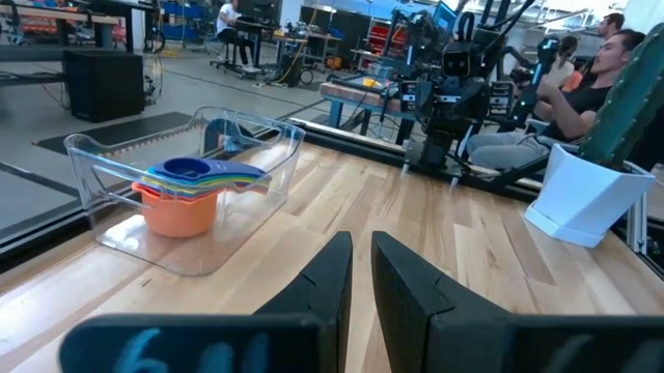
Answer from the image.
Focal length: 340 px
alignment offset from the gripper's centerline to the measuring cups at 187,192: 163 mm left, 65 mm down
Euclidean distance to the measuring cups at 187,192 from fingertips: 287 mm
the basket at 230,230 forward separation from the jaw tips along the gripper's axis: 279 mm
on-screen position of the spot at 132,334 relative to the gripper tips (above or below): below
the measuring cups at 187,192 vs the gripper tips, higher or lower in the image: higher
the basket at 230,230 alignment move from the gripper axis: 140 mm left, 135 mm down
